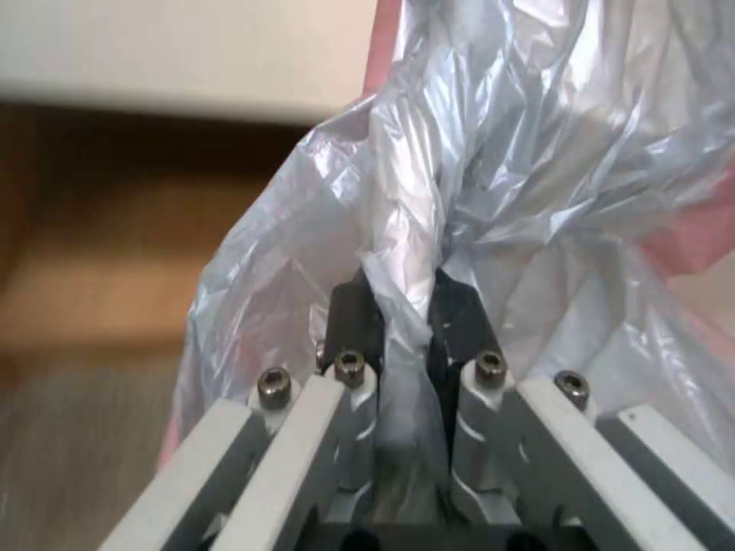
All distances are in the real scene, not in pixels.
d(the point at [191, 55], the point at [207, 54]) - 9 mm
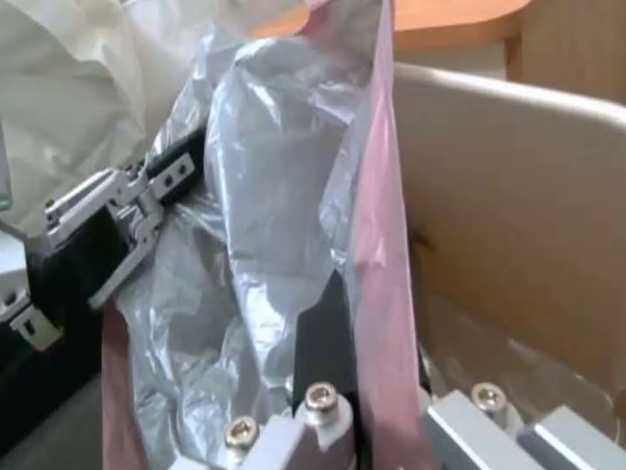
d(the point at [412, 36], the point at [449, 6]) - 49 mm
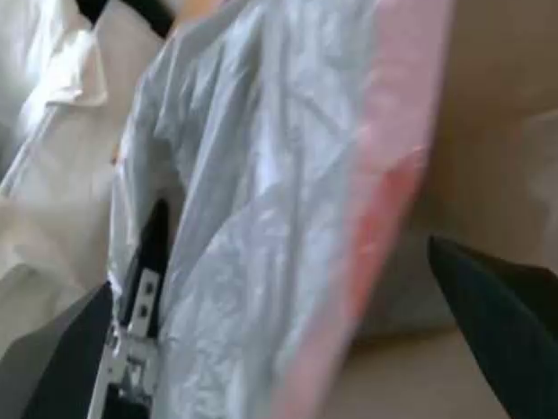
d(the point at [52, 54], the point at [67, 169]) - 159 mm
